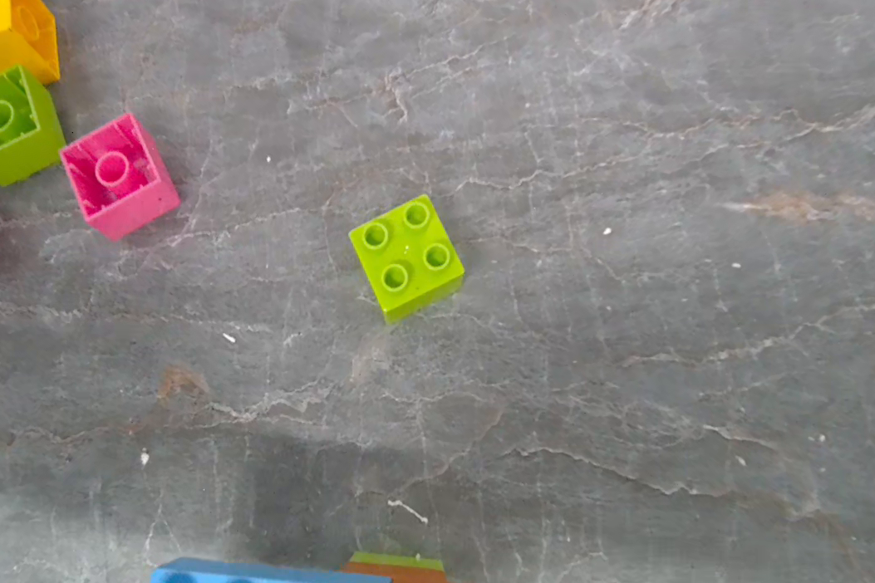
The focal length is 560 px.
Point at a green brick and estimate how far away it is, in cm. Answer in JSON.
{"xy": [412, 266], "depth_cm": 19.8}
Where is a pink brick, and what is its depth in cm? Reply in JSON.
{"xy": [125, 189], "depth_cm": 21.6}
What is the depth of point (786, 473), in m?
0.191
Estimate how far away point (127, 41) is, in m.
0.250
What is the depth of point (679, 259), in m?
0.208
